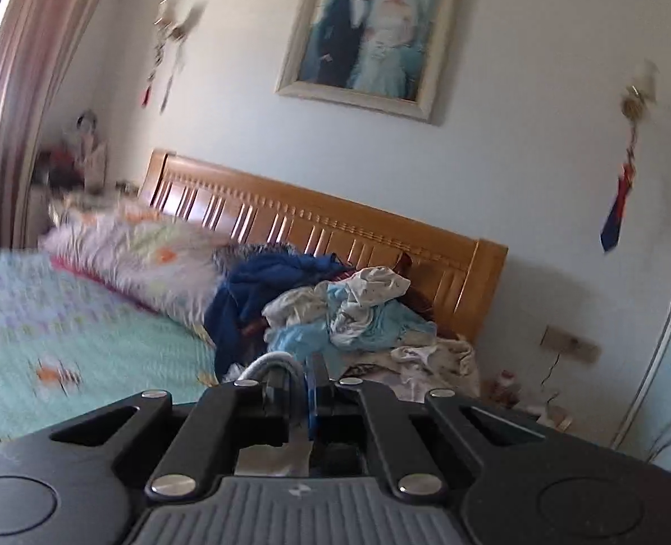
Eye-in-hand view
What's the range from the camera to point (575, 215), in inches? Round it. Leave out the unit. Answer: 57
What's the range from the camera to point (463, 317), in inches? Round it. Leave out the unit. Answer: 57
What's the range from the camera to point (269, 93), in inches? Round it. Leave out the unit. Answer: 74
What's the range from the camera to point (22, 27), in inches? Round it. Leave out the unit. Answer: 62
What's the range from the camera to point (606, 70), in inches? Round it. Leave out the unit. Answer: 52
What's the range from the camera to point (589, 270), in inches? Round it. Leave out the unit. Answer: 57
